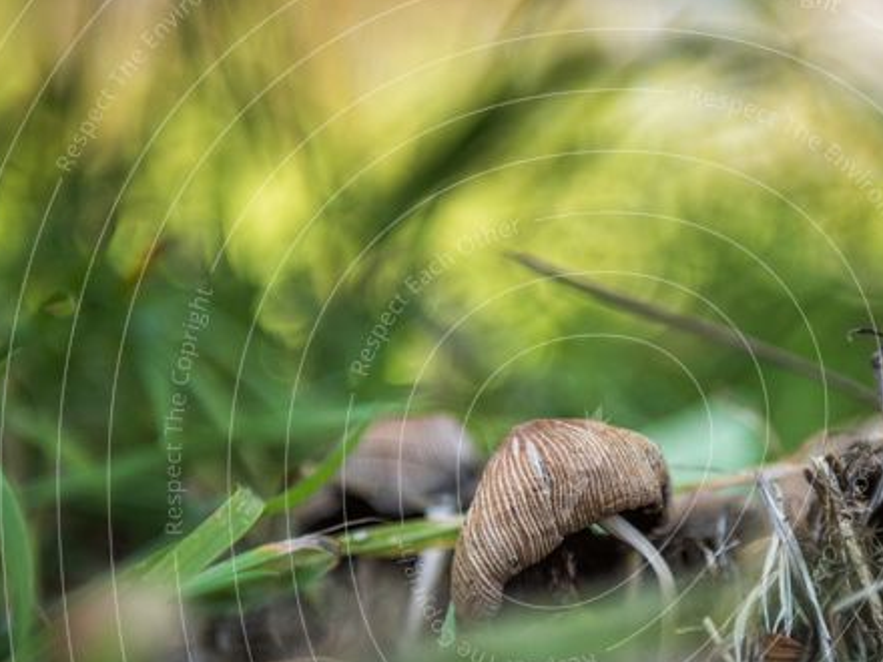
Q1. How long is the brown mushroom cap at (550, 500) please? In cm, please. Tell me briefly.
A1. 3 centimeters or so.

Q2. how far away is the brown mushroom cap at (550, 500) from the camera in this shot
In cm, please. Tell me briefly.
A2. Around 26 centimeters.

